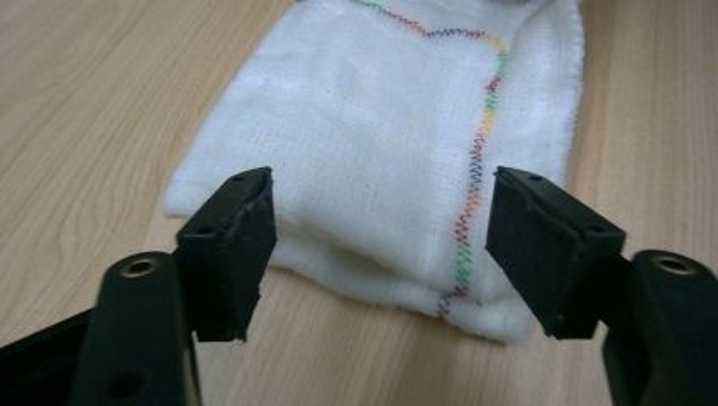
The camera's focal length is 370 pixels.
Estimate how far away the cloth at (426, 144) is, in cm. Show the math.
Actual size ≈ 12.3 cm
Edges: (222, 97), (562, 176)
Size in pixels = √((562 − 222)² + (176 − 97)²) = 349 px
Depth = focal length × actual size ÷ size in pixels = 370 × 12.3 ÷ 349 = 13.0 cm
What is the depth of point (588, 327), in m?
0.075
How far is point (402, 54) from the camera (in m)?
0.145
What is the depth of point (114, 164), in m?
0.166
